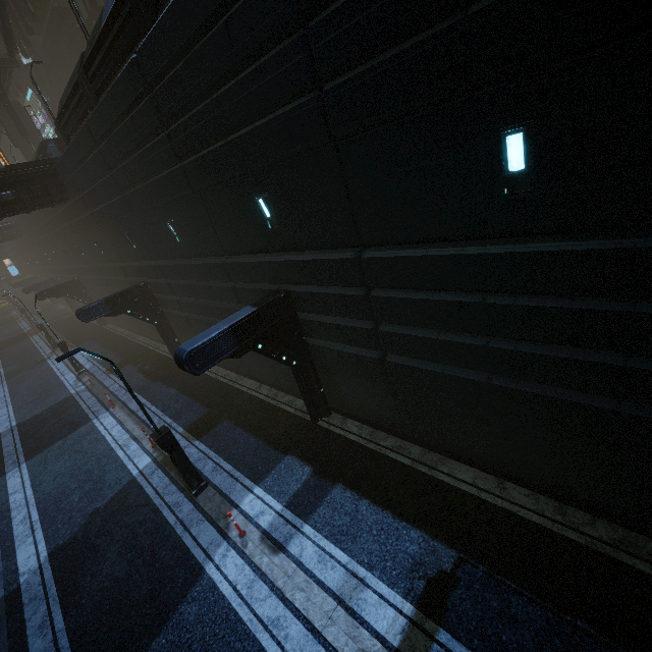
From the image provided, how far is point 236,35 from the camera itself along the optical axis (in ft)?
21.4

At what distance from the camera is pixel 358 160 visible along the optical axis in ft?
21.1

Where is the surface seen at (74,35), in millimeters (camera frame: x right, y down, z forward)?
(-25059, -29024, 32531)

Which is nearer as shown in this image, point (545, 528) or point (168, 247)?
point (545, 528)

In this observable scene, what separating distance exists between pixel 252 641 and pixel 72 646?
4420mm

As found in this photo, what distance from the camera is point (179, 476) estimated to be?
10.2 m

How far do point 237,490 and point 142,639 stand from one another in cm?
361

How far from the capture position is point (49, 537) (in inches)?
408

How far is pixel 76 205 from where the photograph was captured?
63.4ft

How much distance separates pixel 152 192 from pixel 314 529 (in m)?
12.6

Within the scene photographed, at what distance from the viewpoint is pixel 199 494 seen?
1014cm

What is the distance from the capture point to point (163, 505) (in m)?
10.2

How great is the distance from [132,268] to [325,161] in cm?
1586

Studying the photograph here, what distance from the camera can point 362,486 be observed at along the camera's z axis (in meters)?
8.91

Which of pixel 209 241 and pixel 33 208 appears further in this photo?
pixel 33 208

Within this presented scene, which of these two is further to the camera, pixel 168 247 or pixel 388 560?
pixel 168 247

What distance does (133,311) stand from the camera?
17.8 meters

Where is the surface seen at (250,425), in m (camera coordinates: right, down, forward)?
(-2.91, 3.81, 12.52)

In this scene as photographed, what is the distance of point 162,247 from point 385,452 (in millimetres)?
12819

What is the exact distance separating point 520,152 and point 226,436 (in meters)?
12.1

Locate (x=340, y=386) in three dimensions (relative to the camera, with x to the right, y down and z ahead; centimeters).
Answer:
(50, 204, 1098)

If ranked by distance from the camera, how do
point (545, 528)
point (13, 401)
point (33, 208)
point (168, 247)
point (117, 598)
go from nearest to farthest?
point (545, 528), point (117, 598), point (168, 247), point (33, 208), point (13, 401)

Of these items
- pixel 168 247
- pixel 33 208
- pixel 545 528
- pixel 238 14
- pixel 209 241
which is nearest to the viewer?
pixel 238 14
